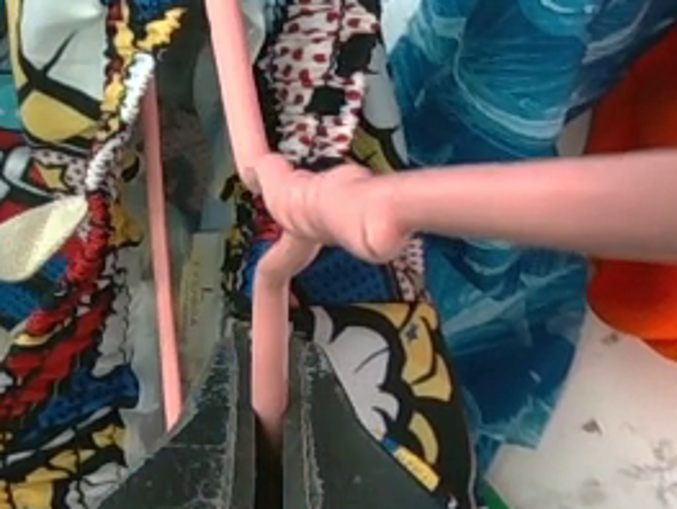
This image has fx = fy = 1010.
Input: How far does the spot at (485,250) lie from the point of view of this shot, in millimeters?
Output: 403 millimeters
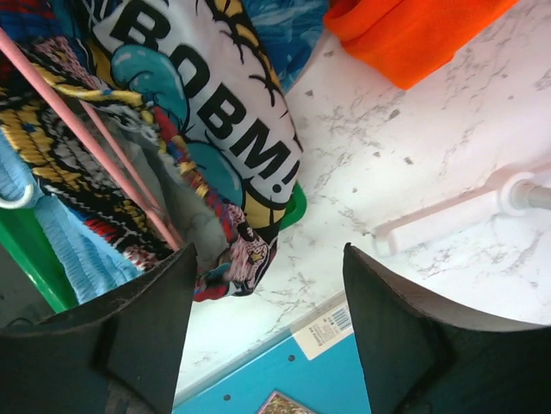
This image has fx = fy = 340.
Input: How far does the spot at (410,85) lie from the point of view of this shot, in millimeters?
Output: 307 millimeters
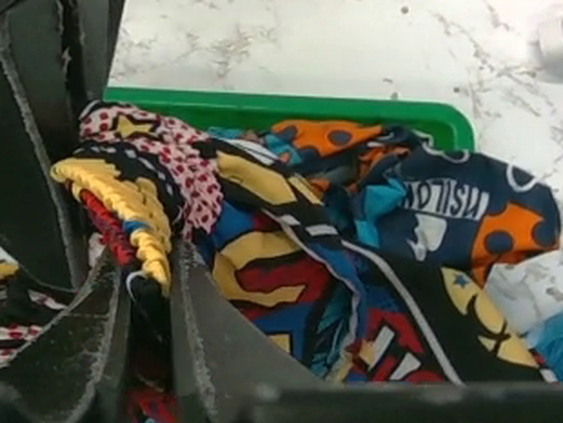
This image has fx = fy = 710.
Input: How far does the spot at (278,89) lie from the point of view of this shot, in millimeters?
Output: 459 millimeters
